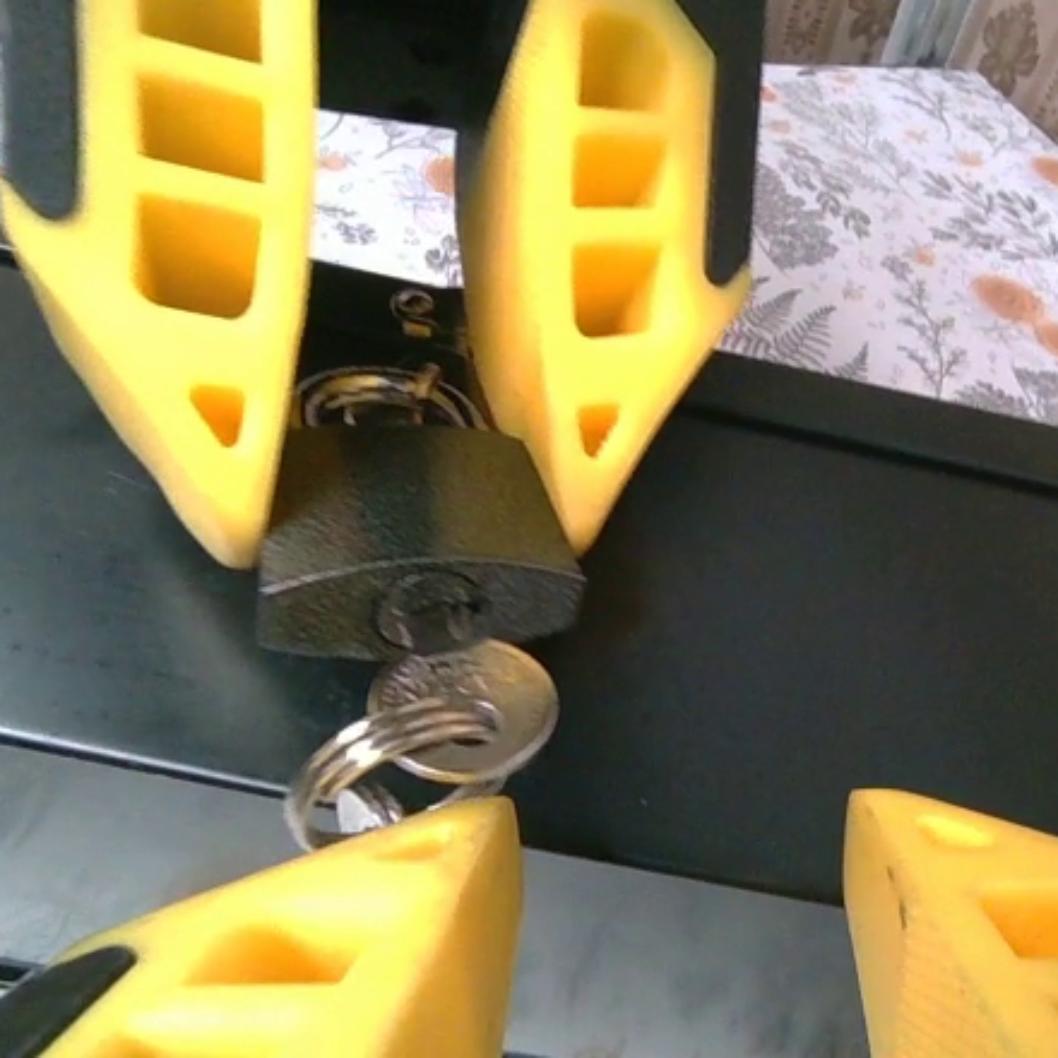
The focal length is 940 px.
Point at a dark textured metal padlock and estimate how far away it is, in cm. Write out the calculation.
Position in the image: (417, 539)
Opposite edges: (265, 542), (566, 542)
Span in the image = 566 - 265 = 301 px
Physical span ≈ 2.9 cm
Depth = focal length × physical span / span in the image = 940 × 2.9 / 301 = 9.1 cm
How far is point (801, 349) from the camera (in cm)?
45.6
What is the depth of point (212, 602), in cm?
11.1
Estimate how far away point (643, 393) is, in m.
0.10
